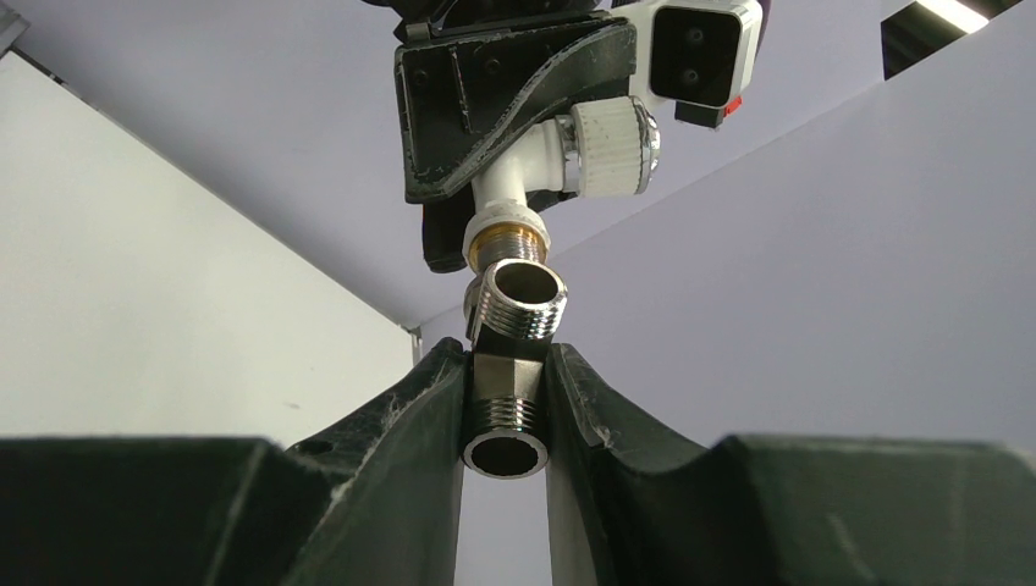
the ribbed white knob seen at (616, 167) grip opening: 0.024 m
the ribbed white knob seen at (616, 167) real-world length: 0.037 m
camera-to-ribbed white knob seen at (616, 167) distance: 0.198 m
